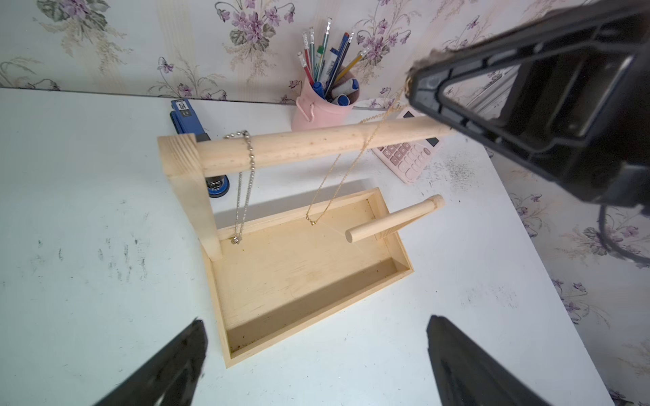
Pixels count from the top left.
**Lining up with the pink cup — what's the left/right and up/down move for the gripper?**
The lateral and vertical move bringing the gripper in line with the pink cup is 1 cm left and 4 cm up.

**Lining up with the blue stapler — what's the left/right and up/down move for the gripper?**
The lateral and vertical move bringing the gripper in line with the blue stapler is 20 cm left and 3 cm up.

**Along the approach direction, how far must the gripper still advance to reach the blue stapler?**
Looking down the gripper's axis, the fingertips are behind the blue stapler by 28 cm.

